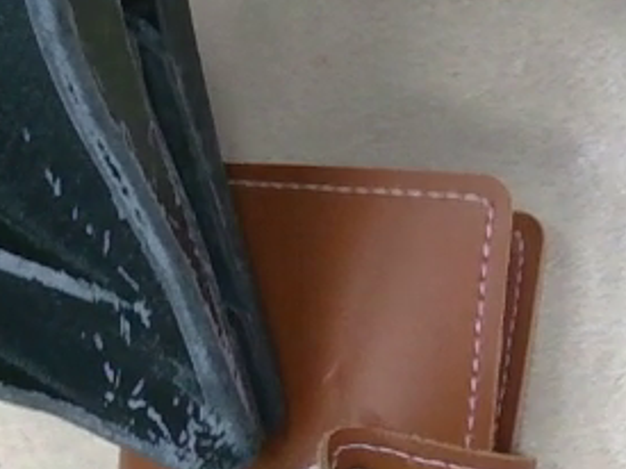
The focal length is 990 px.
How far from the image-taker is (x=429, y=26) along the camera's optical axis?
18.6 cm

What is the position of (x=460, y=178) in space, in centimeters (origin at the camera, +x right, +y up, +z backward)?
(2.3, 0.8, -15.2)

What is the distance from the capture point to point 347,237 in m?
0.158

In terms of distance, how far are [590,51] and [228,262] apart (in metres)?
0.076

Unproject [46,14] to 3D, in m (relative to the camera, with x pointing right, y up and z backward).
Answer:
(-0.027, 0.022, -0.104)

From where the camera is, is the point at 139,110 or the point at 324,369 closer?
the point at 139,110

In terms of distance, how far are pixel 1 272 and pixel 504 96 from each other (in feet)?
0.305

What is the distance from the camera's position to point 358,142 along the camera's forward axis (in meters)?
0.190

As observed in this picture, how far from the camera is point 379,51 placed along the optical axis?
19.0 cm

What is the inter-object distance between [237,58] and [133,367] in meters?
0.082

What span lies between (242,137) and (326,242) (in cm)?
4.9

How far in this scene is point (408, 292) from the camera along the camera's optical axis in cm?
15.4

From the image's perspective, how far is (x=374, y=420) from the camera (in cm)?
15.5

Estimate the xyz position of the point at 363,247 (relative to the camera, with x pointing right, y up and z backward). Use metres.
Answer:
(0.008, -0.002, -0.157)

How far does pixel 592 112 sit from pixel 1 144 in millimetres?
100

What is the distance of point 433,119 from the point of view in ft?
0.604

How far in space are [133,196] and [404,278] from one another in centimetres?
5.0

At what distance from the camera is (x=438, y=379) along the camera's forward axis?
0.496ft

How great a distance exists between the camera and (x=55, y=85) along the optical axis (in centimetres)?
11.0

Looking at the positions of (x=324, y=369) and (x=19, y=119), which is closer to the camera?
(x=19, y=119)
